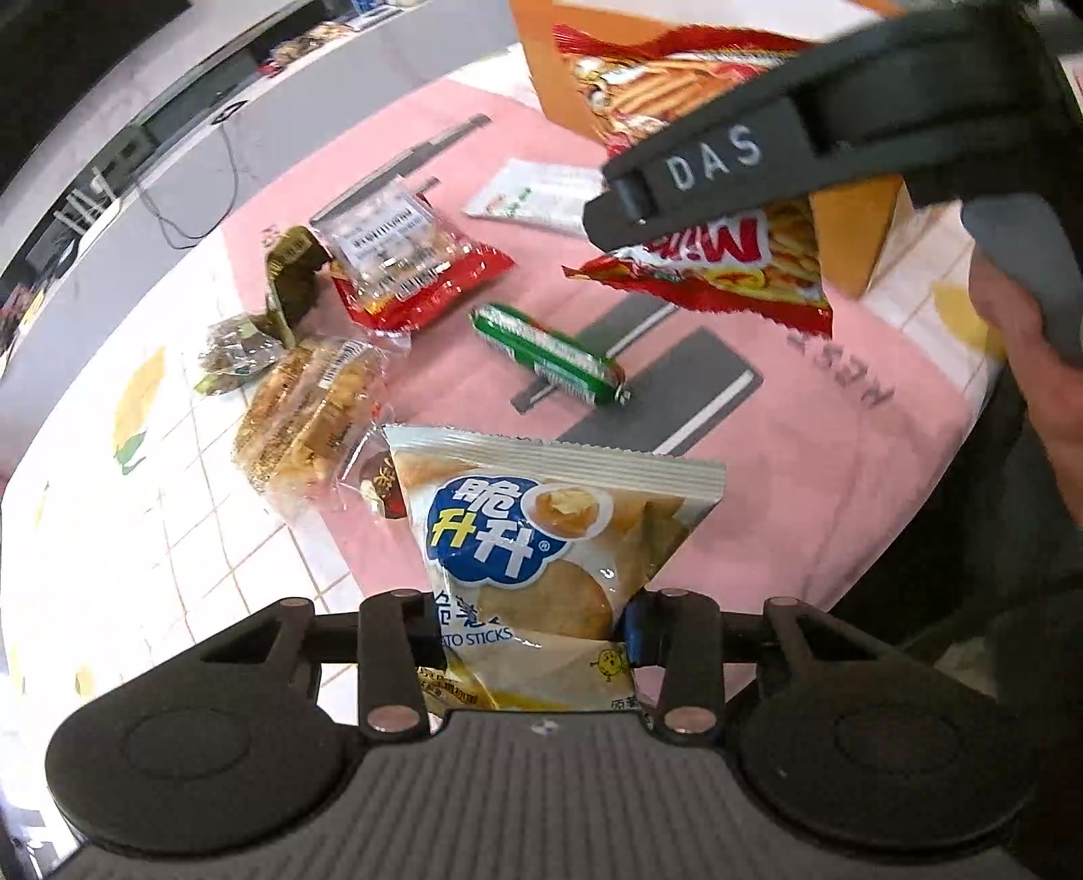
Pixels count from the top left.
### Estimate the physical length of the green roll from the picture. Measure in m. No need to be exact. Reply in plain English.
Around 0.09 metres long.

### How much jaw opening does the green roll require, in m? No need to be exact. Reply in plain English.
0.02 metres or so.

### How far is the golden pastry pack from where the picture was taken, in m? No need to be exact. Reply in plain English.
It's 0.22 metres away.

